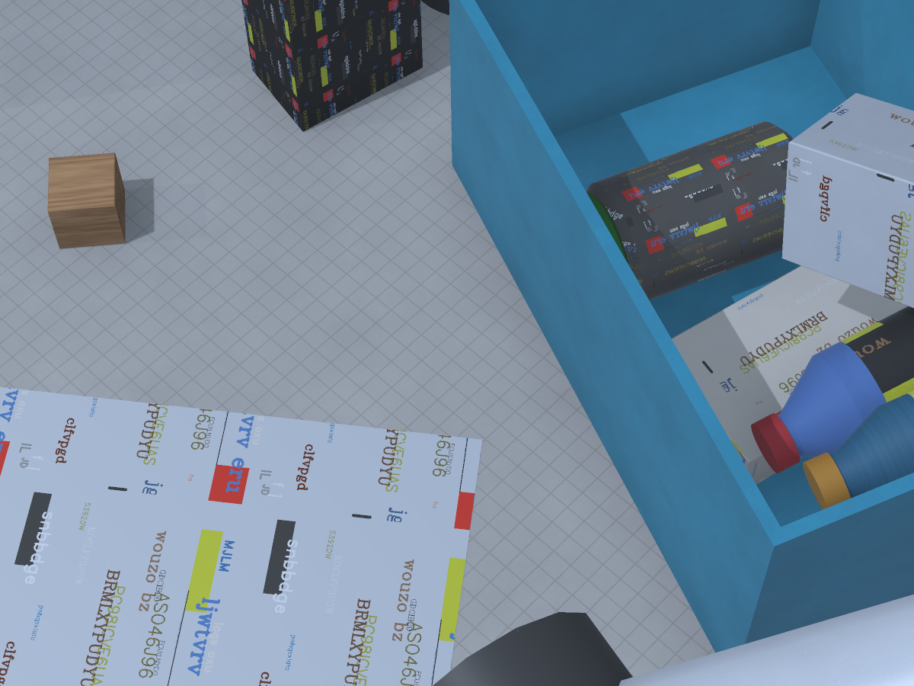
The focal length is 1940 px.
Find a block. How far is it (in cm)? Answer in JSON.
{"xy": [86, 200], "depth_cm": 116.2}
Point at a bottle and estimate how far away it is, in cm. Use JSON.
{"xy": [840, 392], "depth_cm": 101.9}
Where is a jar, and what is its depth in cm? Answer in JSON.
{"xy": [698, 208], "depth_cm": 111.2}
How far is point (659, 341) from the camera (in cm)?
95.4
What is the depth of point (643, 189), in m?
1.115
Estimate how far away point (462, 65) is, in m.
1.115
